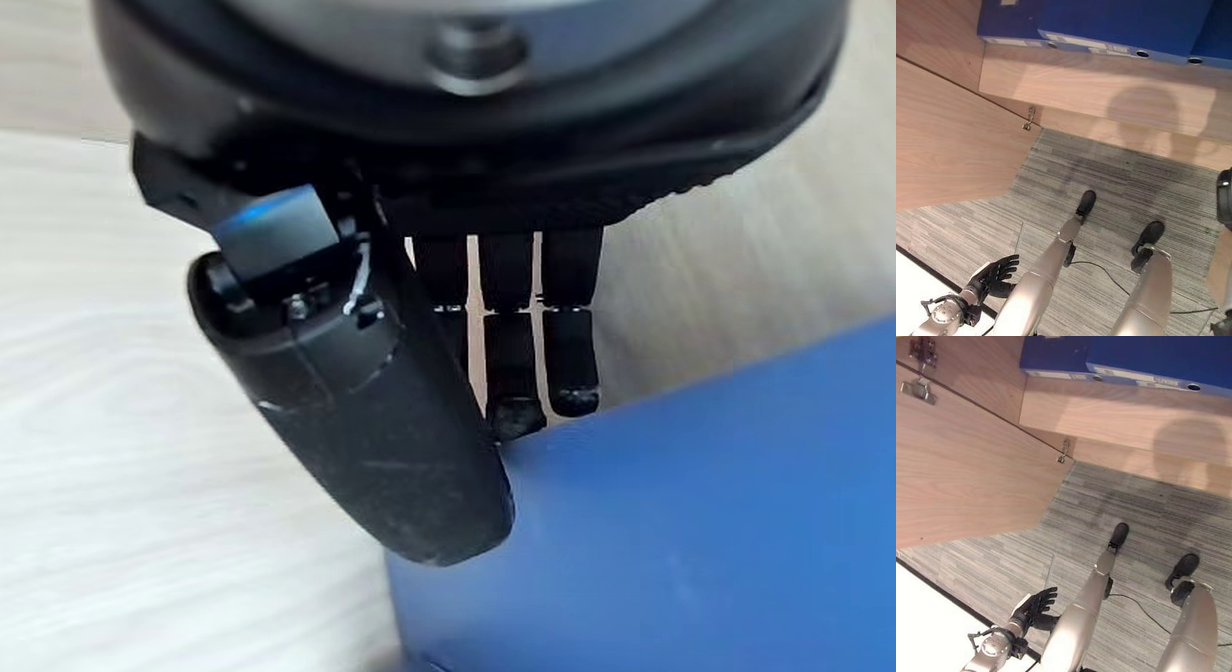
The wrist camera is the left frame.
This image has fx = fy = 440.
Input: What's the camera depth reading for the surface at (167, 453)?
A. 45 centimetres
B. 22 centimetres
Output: B. 22 centimetres
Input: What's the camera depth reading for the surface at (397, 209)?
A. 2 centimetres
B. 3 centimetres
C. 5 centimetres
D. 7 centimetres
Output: D. 7 centimetres
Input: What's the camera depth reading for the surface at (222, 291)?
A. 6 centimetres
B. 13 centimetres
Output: A. 6 centimetres
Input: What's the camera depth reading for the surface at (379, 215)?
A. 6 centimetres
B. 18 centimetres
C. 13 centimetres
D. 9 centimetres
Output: A. 6 centimetres
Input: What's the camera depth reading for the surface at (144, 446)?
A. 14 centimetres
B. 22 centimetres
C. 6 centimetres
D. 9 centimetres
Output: B. 22 centimetres
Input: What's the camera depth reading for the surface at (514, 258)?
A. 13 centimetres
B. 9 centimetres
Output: A. 13 centimetres
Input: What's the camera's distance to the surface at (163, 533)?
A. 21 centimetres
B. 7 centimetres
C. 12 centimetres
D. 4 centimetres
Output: A. 21 centimetres
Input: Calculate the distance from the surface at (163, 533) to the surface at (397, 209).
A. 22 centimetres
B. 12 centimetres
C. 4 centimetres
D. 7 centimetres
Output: A. 22 centimetres
